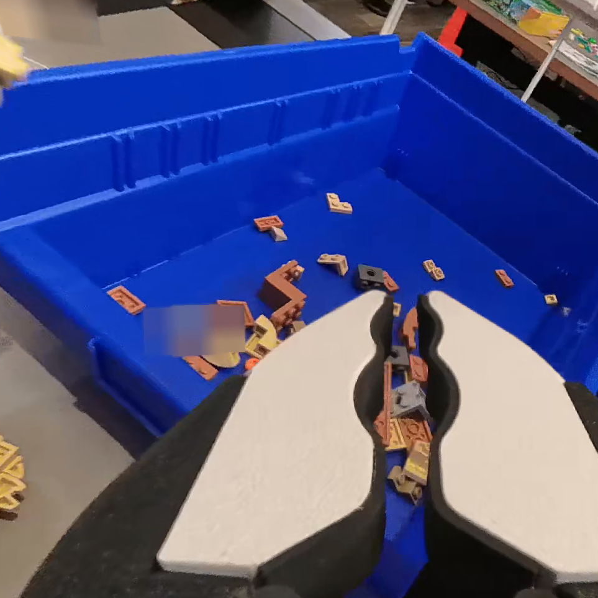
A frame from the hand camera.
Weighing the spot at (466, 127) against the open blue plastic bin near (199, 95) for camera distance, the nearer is the open blue plastic bin near (199, 95).
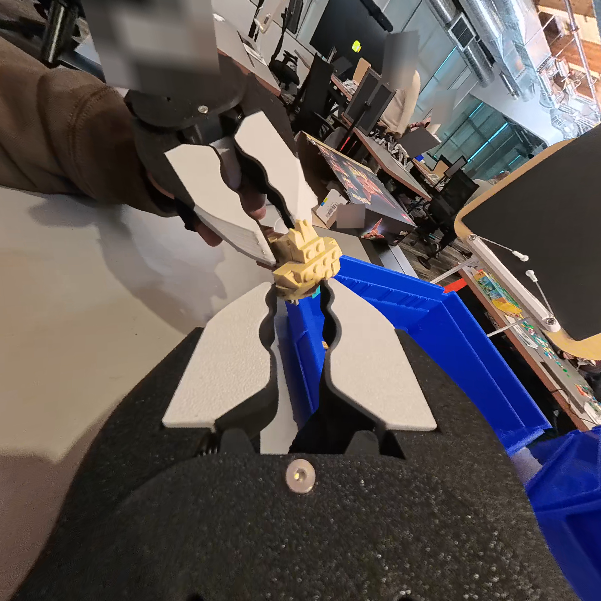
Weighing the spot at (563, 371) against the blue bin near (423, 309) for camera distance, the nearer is the blue bin near (423, 309).
